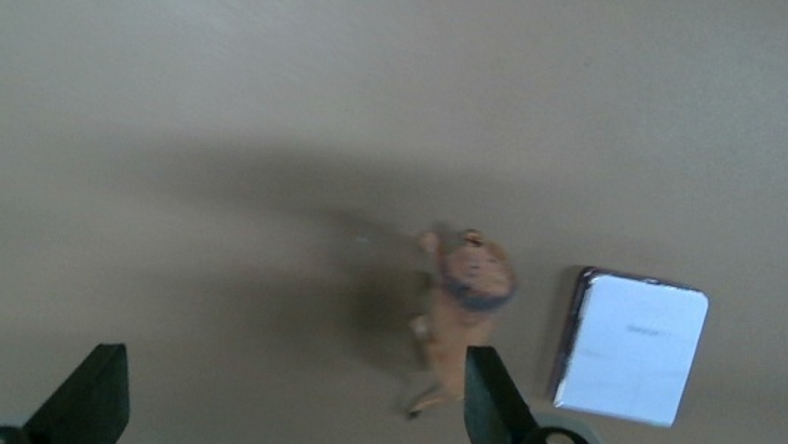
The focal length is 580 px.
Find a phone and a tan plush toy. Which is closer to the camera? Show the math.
Phone: pixel (627, 351), depth ≈ 34.0 cm
Tan plush toy: pixel (475, 283), depth ≈ 26.1 cm
Compare the depths: 26.1 < 34.0
Answer: tan plush toy
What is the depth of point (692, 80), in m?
0.334
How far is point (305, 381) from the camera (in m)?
0.336
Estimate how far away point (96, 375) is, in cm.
13.1
